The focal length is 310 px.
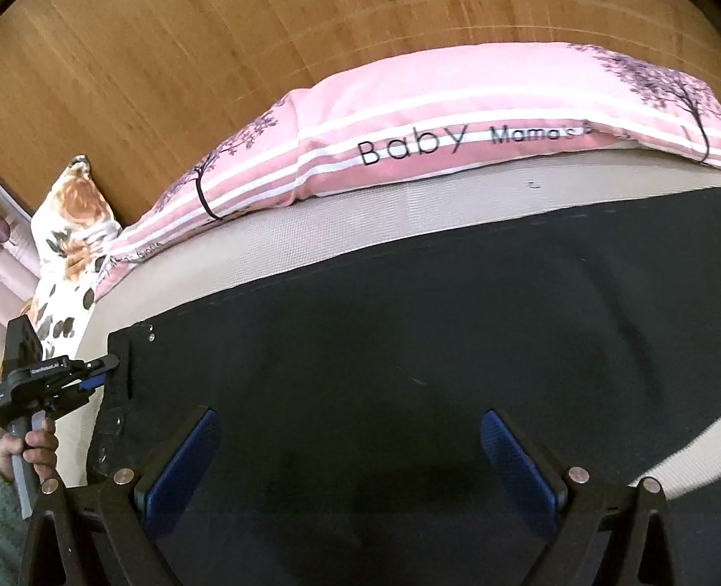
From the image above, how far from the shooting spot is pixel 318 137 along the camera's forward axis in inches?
10.28

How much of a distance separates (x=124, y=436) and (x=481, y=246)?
1.154 ft

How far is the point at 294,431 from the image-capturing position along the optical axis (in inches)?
6.67

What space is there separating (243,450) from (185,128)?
0.532 meters

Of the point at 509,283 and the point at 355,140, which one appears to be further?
the point at 355,140

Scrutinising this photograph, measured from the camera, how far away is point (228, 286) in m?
0.274

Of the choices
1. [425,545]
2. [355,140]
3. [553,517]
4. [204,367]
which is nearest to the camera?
[553,517]

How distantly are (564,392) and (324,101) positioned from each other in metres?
0.295

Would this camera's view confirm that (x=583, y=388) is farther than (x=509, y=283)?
No

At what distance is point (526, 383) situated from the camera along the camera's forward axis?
14.2cm

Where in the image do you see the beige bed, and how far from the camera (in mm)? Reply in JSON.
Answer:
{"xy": [303, 230], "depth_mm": 277}

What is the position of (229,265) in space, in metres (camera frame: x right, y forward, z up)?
(-0.131, 0.292, 0.030)

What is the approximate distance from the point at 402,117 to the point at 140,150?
538 mm

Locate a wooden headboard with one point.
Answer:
[152, 54]

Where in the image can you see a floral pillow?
(72, 220)

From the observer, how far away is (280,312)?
0.225m

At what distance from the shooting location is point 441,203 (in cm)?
23.7

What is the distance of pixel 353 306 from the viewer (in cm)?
20.7

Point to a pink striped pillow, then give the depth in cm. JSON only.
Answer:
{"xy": [428, 139], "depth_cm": 24.3}

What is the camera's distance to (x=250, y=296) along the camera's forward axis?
0.810 feet

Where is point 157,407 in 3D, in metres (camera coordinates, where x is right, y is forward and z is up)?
(-0.180, 0.218, -0.098)
